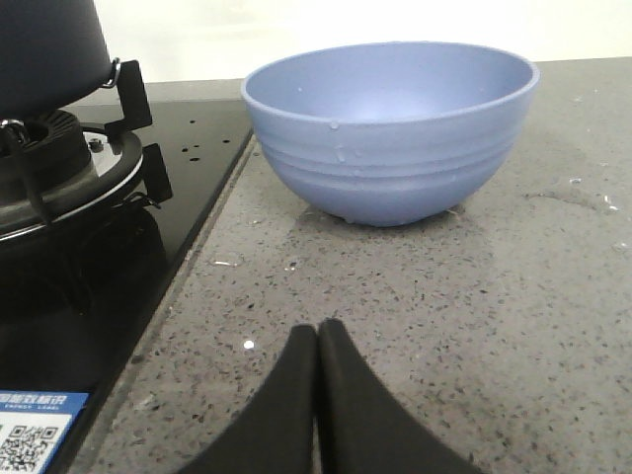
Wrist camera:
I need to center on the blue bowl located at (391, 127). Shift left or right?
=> Right
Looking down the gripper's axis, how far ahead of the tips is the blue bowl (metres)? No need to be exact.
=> About 0.09 m
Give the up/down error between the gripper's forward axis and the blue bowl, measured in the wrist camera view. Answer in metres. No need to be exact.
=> 0.04 m up
